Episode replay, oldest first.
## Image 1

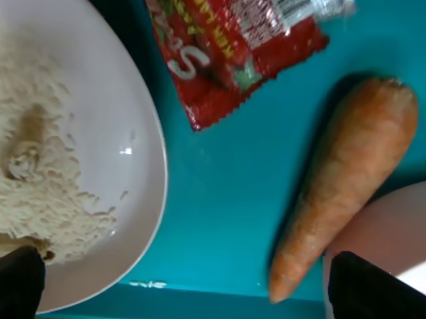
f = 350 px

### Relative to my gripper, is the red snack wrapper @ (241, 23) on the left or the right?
right

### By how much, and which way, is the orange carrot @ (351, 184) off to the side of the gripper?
6.2 centimeters right

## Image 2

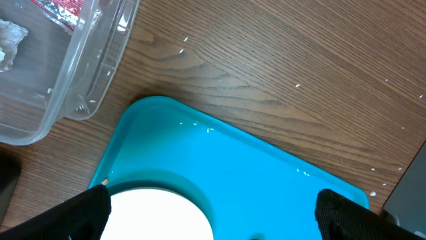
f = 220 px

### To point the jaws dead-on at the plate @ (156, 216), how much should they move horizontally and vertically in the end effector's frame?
7.7 centimeters left, 17.4 centimeters down

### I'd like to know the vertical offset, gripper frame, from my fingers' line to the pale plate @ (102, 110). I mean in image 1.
2.4 centimeters up

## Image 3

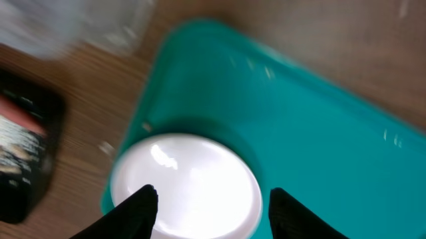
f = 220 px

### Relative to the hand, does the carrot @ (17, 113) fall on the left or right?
left

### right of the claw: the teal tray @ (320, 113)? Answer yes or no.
yes

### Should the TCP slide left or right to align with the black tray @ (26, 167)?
left

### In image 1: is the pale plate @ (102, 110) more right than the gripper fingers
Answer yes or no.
no

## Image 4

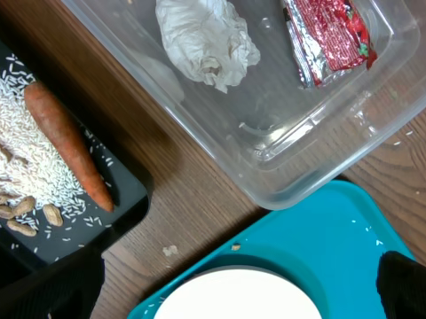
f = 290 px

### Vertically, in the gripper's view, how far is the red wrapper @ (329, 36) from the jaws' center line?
6.1 centimeters up

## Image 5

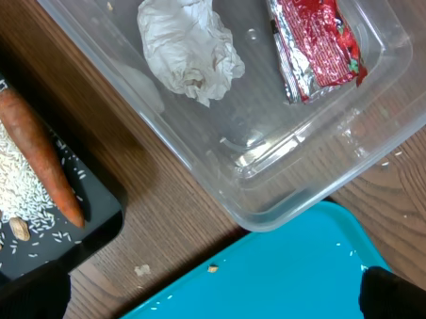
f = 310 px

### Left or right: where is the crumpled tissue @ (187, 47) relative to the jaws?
left

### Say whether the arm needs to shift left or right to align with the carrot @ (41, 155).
left

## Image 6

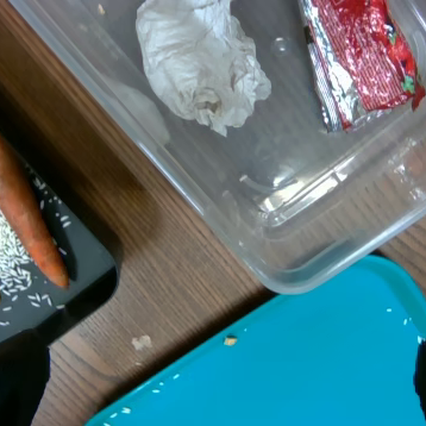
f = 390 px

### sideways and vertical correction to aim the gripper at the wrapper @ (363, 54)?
7.4 centimeters right, 5.9 centimeters up

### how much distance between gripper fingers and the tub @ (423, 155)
23.5 centimeters

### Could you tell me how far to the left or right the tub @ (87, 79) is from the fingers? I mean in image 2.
14.2 centimeters left

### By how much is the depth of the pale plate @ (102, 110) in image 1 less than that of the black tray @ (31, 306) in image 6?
15.4 centimeters

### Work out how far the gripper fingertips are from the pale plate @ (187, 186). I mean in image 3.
19.2 centimeters

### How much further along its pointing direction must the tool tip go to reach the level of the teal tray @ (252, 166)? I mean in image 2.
18.1 centimeters

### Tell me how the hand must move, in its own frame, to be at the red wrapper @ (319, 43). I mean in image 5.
7.4 centimeters right, 5.9 centimeters up, 16.6 centimeters forward

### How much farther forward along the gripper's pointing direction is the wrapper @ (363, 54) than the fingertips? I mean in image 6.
16.6 centimeters

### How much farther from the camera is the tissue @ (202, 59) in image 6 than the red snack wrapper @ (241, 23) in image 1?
9.8 centimeters

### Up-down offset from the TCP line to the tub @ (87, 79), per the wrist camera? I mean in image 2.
0.7 centimeters up

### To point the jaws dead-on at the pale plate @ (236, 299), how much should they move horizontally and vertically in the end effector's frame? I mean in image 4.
0.5 centimeters left, 19.4 centimeters down

